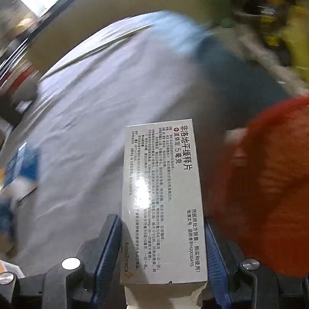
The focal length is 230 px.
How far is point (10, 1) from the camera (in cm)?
139.7
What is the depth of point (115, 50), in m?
0.442
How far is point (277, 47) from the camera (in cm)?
64.3
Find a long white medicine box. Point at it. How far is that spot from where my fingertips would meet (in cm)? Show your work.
Where the fingertips would meet: at (159, 223), depth ~ 12.9 cm
Long white medicine box: at (162, 199), depth ~ 12.0 cm
Ahead = object depth - fingertip depth = 12.0 - 12.9 = -0.9 cm
Right of the fingertips ~ 0.1 cm
Down from the fingertips ~ -1.6 cm
Distance = sqrt(ahead**2 + right**2 + down**2) = sqrt((-0.9)**2 + 0.1**2 + (-1.6)**2) = 1.8 cm
